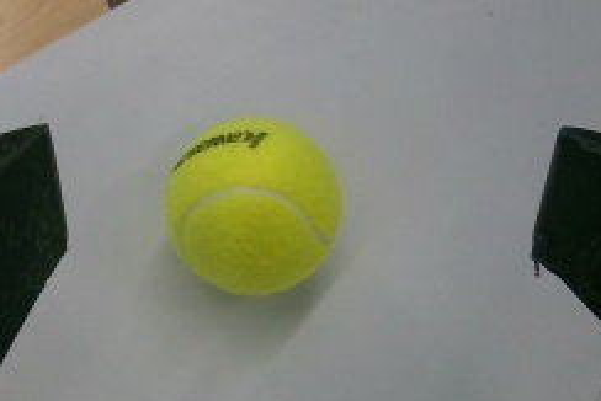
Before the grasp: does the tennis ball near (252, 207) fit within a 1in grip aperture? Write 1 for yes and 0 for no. 0
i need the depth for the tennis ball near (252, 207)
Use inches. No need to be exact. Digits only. 7
